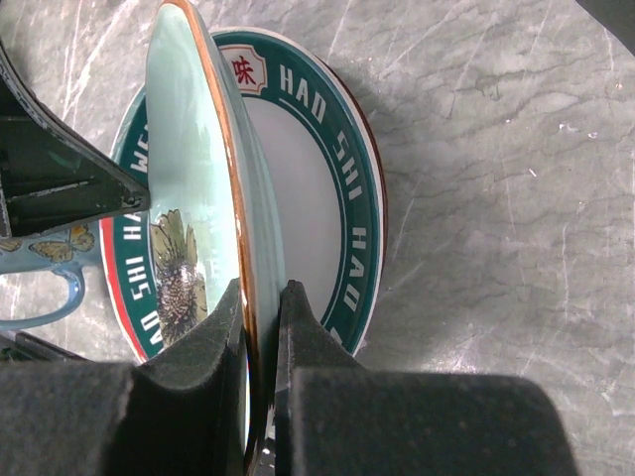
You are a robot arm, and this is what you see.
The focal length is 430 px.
<question>The spot at <242, 136> is how far from the camera? [cm] Leave out the unit.</question>
<answer>11.6</answer>
<question>How far from the camera would you say the spot at <373, 40> is? [cm] Leave out the unit.</question>
<answer>22.4</answer>
<question>how far is it the spot at <246, 342> to the spot at <373, 40>
[cm] Leave out the unit.</question>
<answer>18.8</answer>
<question>Please give distance of the spot at <242, 136> from the spot at <400, 39>. [cm] Leave out the unit.</question>
<answer>13.8</answer>
